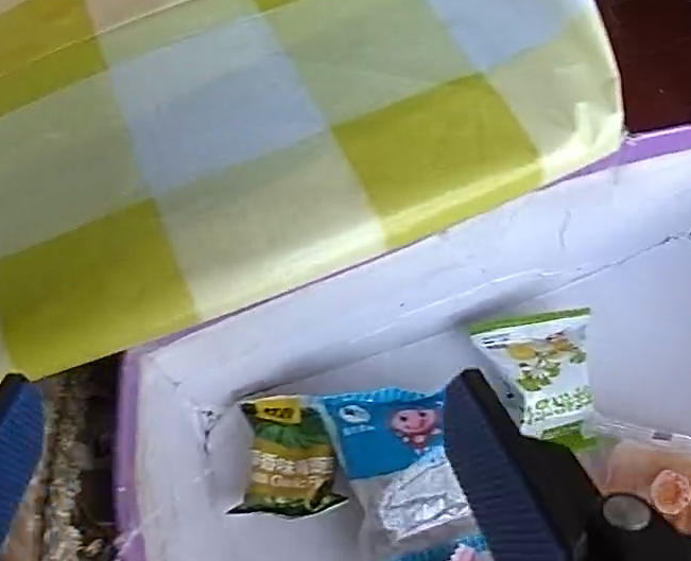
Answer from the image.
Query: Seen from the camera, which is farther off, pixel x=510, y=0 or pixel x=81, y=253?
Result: Of pixel x=510, y=0 and pixel x=81, y=253, the one with the larger depth is pixel x=510, y=0.
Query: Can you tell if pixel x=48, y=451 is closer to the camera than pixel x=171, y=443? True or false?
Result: True.
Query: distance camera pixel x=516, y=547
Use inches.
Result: Pixel x=516, y=547 lies at roughly 3.4 inches from the camera.
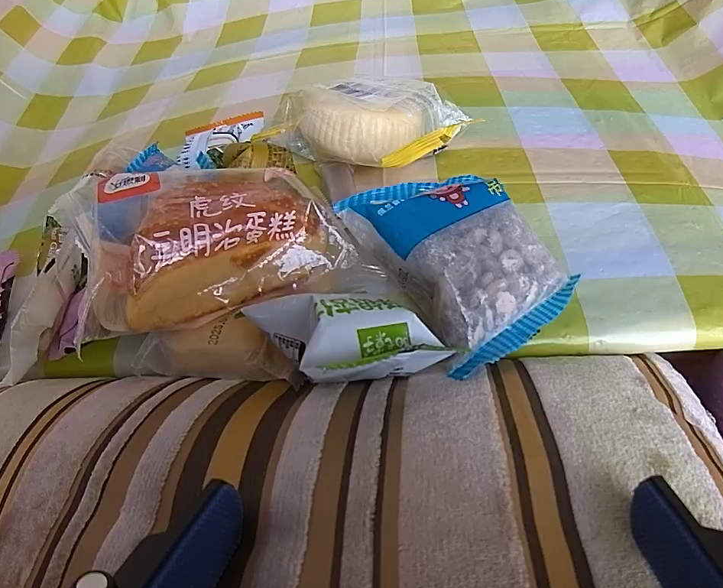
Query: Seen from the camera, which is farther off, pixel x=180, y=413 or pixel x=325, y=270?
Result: Of pixel x=180, y=413 and pixel x=325, y=270, the one with the larger depth is pixel x=325, y=270.
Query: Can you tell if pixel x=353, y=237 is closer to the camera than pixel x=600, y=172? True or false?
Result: True.
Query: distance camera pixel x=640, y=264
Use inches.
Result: Pixel x=640, y=264 lies at roughly 8.0 inches from the camera.
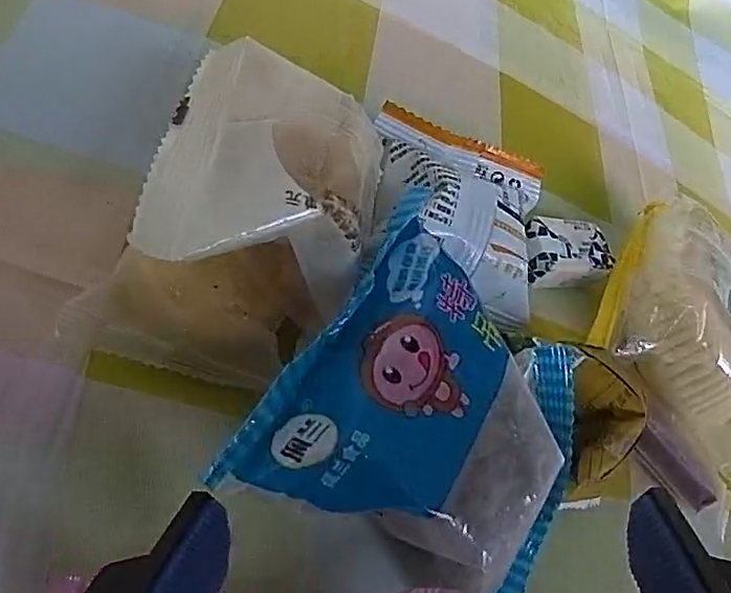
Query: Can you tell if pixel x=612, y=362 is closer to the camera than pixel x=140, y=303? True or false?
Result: False.
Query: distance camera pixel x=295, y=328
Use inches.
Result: Pixel x=295, y=328 lies at roughly 5.7 inches from the camera.
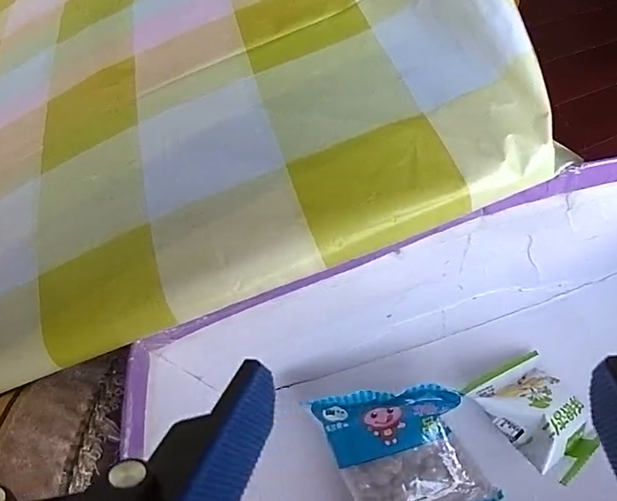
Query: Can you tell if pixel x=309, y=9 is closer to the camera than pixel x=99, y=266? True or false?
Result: False.
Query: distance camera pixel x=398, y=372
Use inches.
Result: Pixel x=398, y=372 lies at roughly 11.0 inches from the camera.
